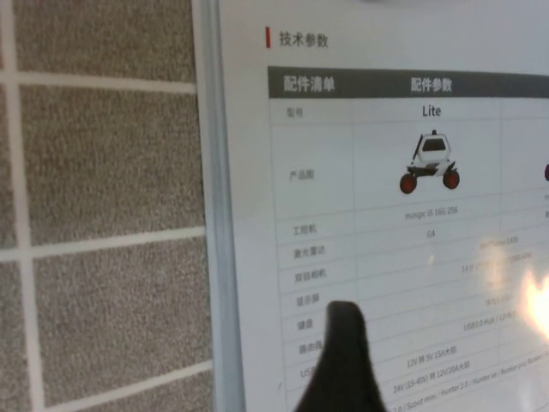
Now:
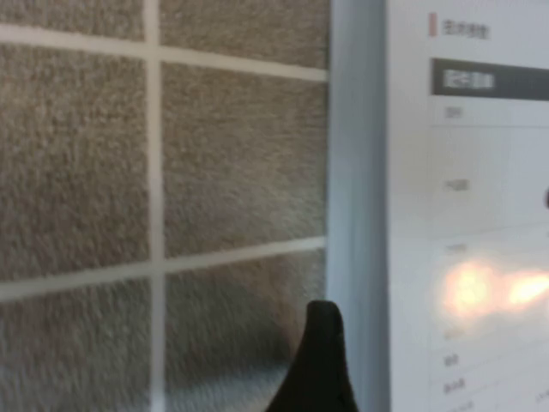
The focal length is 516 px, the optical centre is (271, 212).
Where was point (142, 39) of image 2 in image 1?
[1, 68]
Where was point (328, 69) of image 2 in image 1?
[193, 81]
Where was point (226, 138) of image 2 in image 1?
[89, 144]
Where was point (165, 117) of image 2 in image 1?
[25, 129]
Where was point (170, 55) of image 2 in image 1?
[27, 78]
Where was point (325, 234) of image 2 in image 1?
[202, 224]
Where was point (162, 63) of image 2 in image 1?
[20, 85]
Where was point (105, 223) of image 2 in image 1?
out of view
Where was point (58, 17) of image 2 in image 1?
out of view
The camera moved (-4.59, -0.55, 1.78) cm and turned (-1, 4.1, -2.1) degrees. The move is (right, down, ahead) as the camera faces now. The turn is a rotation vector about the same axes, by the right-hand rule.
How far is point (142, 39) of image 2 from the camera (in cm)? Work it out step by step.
Same point in image 1: (1, 68)
Lens distortion: small
With the camera's turn undone = (1, 68) rotated by (1, -4.1, 2.1) degrees = (-44, 41)
Disparity in x = -44 - 142 = -186 px
Pixels from centre = -44 - 271 = -315 px
Depth = (focal length · move right - pixels from centre · move ahead) / disparity = (516 · (-4.59) - (-315) · 1.78) / (-186) = (-2368.44 - (-560.7)) / (-186) = -1807.74 / (-186) = 9.7 cm
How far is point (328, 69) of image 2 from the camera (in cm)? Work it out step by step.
Same point in image 1: (193, 81)
Lens distortion: small
With the camera's turn undone = (193, 81) rotated by (1, -4.1, 2.1) degrees = (159, 66)
Disparity in x = 159 - 328 = -169 px
Pixels from centre = 159 - 271 = -112 px
Depth = (focal length · move right - pixels from centre · move ahead) / disparity = (516 · (-4.59) - (-112) · 1.78) / (-169) = (-2368.44 - (-199.36)) / (-169) = -2169.08 / (-169) = 12.8 cm
